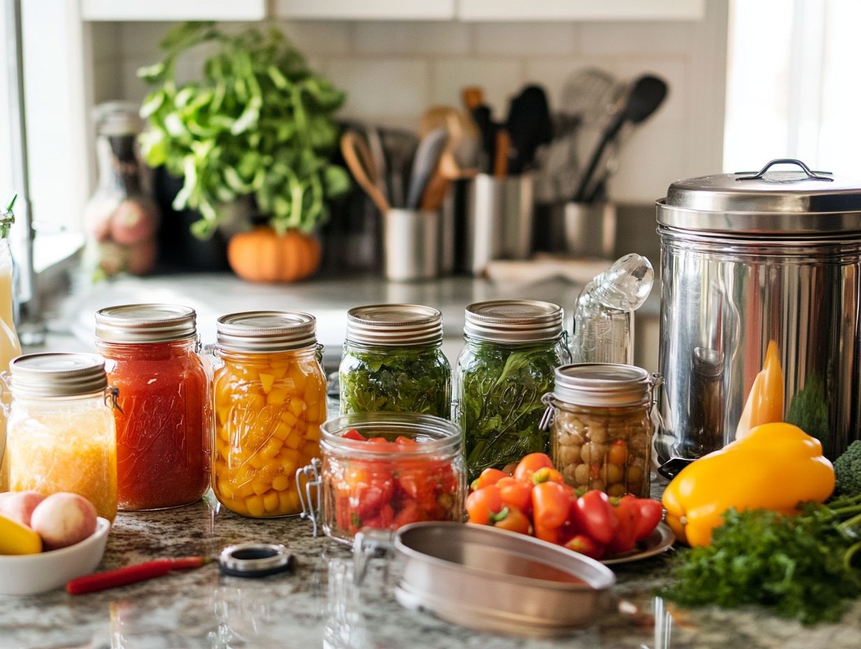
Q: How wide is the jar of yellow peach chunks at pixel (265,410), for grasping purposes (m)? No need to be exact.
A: 0.1 m
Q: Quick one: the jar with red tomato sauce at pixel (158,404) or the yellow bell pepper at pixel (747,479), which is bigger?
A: the jar with red tomato sauce
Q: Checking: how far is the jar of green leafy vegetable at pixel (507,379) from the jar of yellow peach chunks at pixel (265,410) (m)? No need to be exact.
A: 0.2 m
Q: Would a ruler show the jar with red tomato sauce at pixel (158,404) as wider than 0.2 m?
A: no
